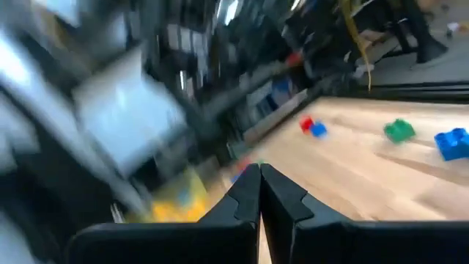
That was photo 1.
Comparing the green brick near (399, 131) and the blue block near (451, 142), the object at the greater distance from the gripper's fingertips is the green brick.
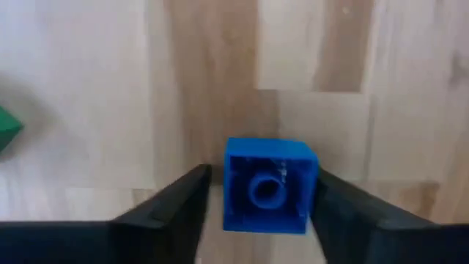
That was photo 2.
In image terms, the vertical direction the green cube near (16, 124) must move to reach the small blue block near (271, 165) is down.
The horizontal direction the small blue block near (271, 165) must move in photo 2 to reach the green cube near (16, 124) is left.
